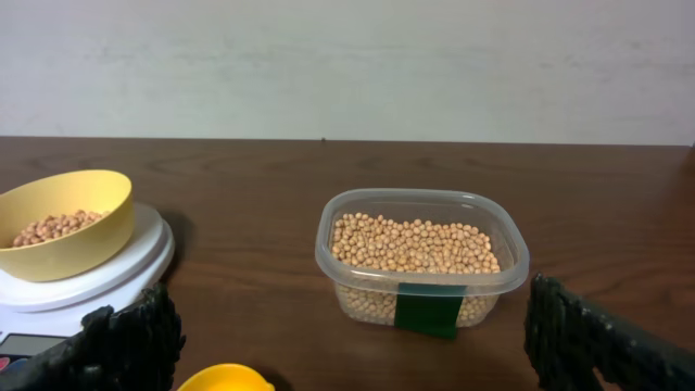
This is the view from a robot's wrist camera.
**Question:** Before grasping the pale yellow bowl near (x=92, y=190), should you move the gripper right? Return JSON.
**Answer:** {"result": false}

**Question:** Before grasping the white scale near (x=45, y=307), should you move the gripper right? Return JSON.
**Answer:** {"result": false}

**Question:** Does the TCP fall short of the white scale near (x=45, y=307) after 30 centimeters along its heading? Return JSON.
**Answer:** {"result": false}

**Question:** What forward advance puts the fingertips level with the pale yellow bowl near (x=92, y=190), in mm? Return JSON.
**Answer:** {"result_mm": 236}

